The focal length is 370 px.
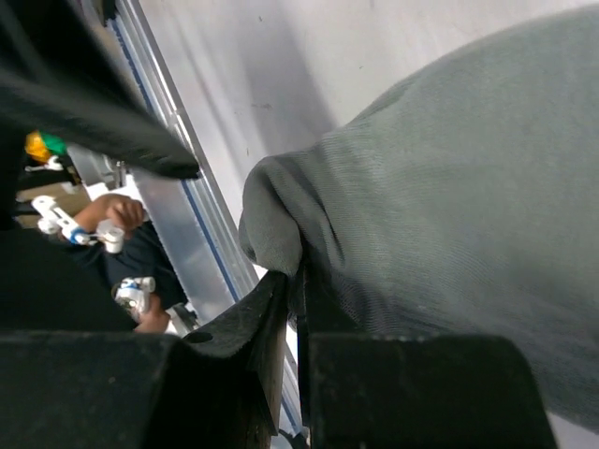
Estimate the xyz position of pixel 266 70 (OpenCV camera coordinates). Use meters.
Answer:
(-0.016, -0.058, 0.140)

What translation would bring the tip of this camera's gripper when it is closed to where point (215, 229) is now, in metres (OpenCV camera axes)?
(-0.071, -0.013, 0.157)

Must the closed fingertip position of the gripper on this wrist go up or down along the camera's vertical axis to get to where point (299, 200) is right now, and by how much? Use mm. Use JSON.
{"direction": "up", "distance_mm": 26}

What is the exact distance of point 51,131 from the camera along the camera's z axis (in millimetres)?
78

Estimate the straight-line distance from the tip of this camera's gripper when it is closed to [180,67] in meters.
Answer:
0.15

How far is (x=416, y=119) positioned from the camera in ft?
0.27

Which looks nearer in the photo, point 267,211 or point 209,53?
point 267,211

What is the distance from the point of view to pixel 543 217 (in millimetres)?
66

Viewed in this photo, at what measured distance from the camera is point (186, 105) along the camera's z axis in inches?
9.61

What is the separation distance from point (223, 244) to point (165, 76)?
0.13m

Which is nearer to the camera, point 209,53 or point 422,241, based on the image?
point 422,241

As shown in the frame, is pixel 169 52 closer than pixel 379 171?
No

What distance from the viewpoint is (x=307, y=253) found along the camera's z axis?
0.444 ft

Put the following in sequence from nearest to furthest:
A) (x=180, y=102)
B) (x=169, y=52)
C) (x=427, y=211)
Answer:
(x=427, y=211) → (x=169, y=52) → (x=180, y=102)

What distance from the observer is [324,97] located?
4.59 inches

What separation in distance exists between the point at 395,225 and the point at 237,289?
24.9 centimetres

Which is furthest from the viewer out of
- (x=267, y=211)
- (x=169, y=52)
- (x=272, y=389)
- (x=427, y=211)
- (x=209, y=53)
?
(x=169, y=52)

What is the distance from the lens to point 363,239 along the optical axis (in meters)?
0.11

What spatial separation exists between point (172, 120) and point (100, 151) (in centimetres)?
21.1

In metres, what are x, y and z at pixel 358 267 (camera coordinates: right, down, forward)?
(0.016, 0.014, 0.115)

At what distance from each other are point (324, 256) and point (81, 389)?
0.10 meters

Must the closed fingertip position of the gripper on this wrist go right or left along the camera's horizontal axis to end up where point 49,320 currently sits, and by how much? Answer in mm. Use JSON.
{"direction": "left", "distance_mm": 68}

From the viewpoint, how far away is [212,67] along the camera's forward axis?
0.597 feet

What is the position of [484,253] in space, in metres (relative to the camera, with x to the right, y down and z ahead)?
(0.038, 0.007, 0.079)

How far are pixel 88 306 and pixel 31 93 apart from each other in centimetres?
6.8

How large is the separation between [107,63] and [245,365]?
95 mm

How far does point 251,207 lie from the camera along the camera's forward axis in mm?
134
